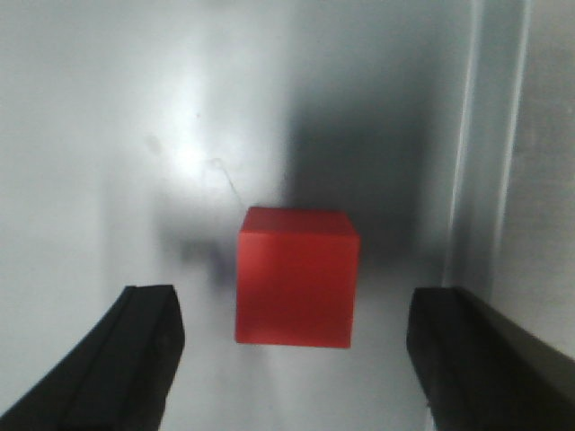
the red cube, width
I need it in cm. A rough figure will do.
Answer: around 3 centimeters
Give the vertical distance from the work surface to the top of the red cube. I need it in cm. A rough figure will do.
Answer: around 4 centimeters
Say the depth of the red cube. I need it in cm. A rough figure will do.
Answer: around 13 centimeters
